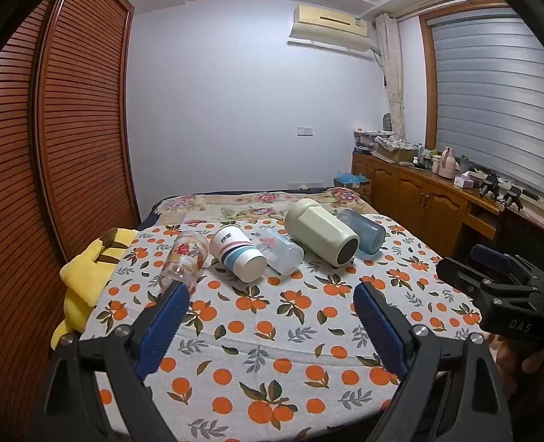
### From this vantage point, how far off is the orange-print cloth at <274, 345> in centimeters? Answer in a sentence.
The estimated depth of the orange-print cloth at <274, 345> from the camera is 24.0 cm.

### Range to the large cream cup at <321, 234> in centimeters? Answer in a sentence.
The photo places the large cream cup at <321, 234> at a depth of 38.0 cm.

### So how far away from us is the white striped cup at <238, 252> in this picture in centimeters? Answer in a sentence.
The z-distance from the camera to the white striped cup at <238, 252> is 33.6 cm.

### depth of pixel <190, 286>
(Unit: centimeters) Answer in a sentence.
From the viewpoint of this photo, pixel <190, 286> is 30.2 cm away.

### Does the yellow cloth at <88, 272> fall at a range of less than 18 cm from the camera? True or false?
false

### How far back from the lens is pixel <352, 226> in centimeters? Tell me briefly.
The range from the camera to pixel <352, 226> is 44.4 cm.

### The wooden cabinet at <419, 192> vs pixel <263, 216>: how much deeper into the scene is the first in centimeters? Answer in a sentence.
The depth of the wooden cabinet at <419, 192> exceeds that of pixel <263, 216> by 20.6 cm.

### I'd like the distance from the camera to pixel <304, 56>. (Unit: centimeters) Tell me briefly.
The camera depth at pixel <304, 56> is 186.7 cm.

